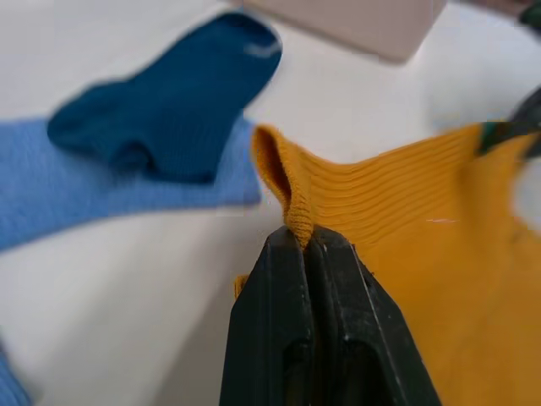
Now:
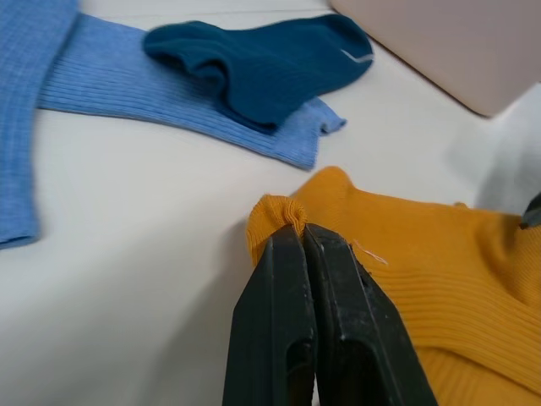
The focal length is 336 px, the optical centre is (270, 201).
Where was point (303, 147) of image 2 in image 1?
[247, 182]
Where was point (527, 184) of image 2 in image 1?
[456, 119]
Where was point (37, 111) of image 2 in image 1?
out of view
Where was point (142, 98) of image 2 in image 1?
[72, 202]
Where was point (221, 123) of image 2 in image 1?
[159, 193]
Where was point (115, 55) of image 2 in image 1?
[25, 162]
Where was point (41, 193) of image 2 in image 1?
[14, 356]
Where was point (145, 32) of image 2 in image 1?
[46, 121]
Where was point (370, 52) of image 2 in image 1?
[275, 39]
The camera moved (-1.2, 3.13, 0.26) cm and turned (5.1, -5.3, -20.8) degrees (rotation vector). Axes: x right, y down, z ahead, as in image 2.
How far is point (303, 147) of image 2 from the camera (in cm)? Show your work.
Match in image 1: (247, 182)
Lens distortion: small
Corrected for the turn = (247, 182) rotated by (-5.1, 5.3, 20.8) degrees = (280, 210)
Parallax in y = 210 − 147 = 63 px
Pixels from centre = 210 − 201 = 9 px
Depth = (focal length × move down − pixels from centre × move ahead) ÷ parallax = (336 × 3.13 − 9 × 0.26) ÷ 63 = (1051.68 − 2.34) ÷ 63 = 1049.34 ÷ 63 = 16.7 cm
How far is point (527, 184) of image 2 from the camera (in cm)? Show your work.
Match in image 1: (456, 119)
Lens distortion: small
Corrected for the turn = (456, 119) rotated by (-5.1, 5.3, 20.8) degrees = (509, 226)
Parallax in y = 226 − 184 = 42 px
Pixels from centre = 226 − 201 = 25 px
Depth = (focal length × move down − pixels from centre × move ahead) ÷ parallax = (336 × 3.13 − 25 × 0.26) ÷ 42 = (1051.68 − 6.5) ÷ 42 = 1045.18 ÷ 42 = 24.9 cm
